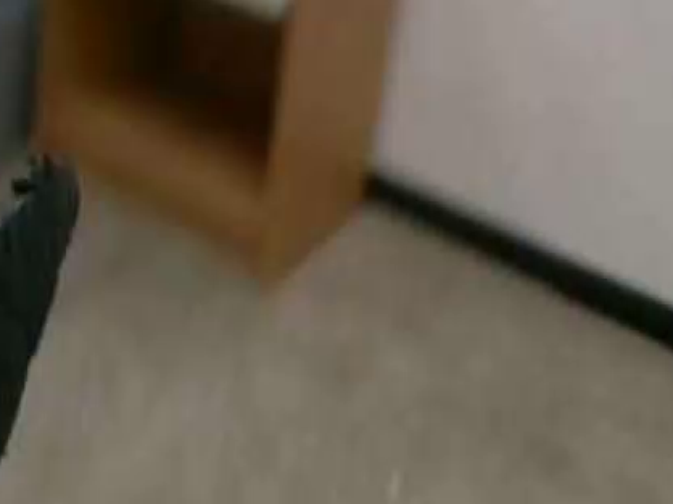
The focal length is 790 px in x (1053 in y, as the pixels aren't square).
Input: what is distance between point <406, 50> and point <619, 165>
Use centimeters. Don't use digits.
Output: Thirty-four centimetres
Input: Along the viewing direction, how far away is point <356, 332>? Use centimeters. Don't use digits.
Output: Ninety-nine centimetres
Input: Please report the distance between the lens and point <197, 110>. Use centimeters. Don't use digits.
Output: One hundred twenty-one centimetres
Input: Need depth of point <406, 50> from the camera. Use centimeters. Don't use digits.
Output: One hundred twenty centimetres
